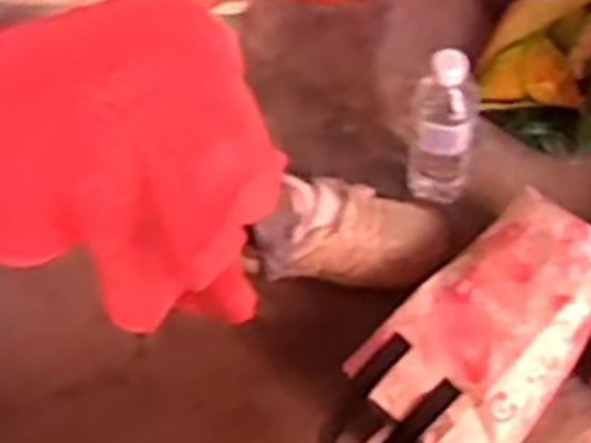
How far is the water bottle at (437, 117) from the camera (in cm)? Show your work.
Edges: (452, 47), (435, 204)
True span ≈ 16.7 cm
Apparent span = √((452 − 435)² + (204 − 47)²) = 158 px
Focal length ≈ 940 px
Distance from the camera = focal length × true span / apparent span = 940 × 16.7 / 158 = 99.4 cm
